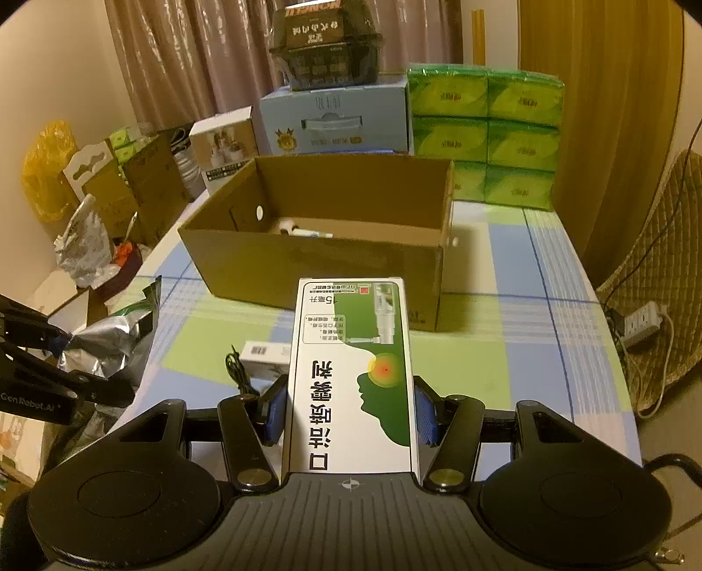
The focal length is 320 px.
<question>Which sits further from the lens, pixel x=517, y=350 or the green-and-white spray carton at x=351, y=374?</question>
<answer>pixel x=517, y=350</answer>
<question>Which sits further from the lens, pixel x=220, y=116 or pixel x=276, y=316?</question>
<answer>pixel x=220, y=116</answer>
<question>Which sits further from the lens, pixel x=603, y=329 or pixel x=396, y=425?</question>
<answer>pixel x=603, y=329</answer>
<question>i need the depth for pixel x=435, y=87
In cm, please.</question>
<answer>42.9 cm</answer>
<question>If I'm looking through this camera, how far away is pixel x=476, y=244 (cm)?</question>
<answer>48.4 cm</answer>
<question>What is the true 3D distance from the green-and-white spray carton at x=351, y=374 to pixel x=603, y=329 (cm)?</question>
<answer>40.4 cm</answer>
